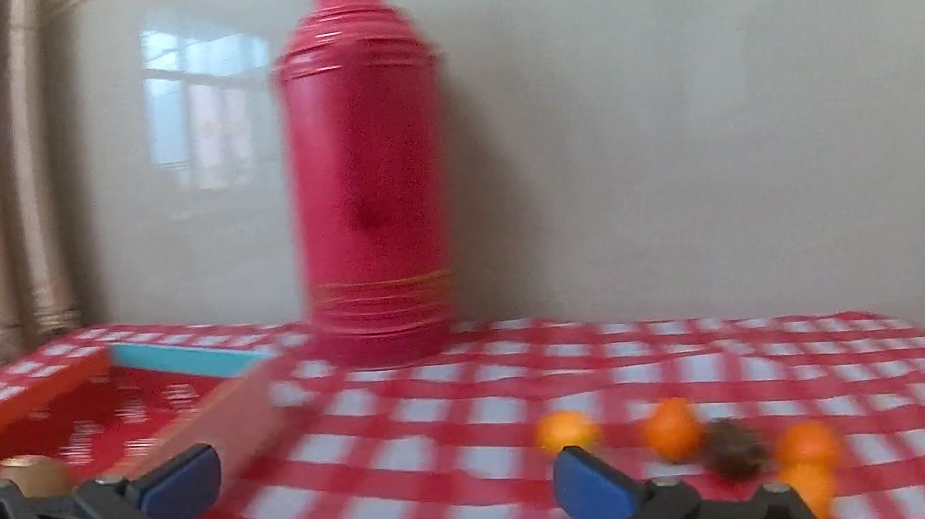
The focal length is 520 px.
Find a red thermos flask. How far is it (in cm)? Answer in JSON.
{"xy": [357, 73], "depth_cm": 36.2}
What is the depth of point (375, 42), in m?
0.371
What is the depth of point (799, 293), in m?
0.456
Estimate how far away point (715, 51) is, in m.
0.411
